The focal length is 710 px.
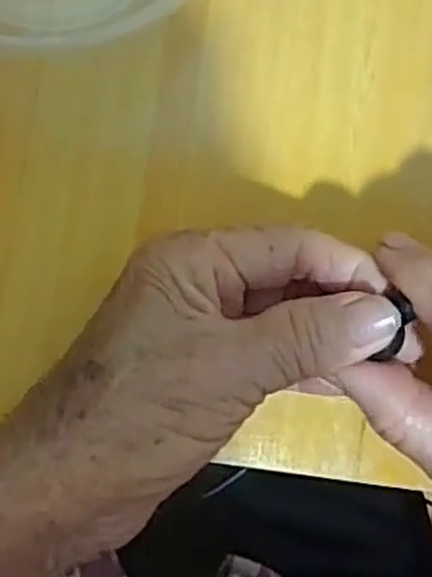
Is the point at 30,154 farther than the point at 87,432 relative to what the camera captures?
Yes

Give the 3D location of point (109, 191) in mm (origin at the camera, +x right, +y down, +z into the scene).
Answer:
(-42, -38, 272)

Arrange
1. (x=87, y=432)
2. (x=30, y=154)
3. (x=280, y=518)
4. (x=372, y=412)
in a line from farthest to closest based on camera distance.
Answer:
(x=280, y=518), (x=30, y=154), (x=372, y=412), (x=87, y=432)

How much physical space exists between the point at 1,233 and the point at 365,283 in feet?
0.44

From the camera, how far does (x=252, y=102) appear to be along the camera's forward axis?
27.9cm

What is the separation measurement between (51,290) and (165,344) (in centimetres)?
7.9

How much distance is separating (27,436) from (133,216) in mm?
102

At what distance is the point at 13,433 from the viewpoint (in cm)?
20.7

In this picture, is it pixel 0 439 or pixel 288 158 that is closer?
pixel 0 439

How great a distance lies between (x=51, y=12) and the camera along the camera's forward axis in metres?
0.26

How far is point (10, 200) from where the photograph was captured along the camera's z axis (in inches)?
10.54

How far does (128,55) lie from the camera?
270mm

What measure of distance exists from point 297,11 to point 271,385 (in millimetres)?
157

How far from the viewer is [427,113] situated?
0.946 feet

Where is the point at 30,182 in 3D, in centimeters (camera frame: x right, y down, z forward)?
(-7.2, -4.1, 26.8)

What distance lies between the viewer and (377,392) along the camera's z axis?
22.7 cm

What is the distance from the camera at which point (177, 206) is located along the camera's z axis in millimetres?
278

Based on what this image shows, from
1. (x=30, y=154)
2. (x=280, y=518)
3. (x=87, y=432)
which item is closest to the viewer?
(x=87, y=432)

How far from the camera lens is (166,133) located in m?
0.28

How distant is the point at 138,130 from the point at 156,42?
0.04 meters

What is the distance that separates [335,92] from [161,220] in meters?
0.09

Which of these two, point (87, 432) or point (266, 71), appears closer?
point (87, 432)

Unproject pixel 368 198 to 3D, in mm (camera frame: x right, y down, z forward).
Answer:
(61, -37, 286)
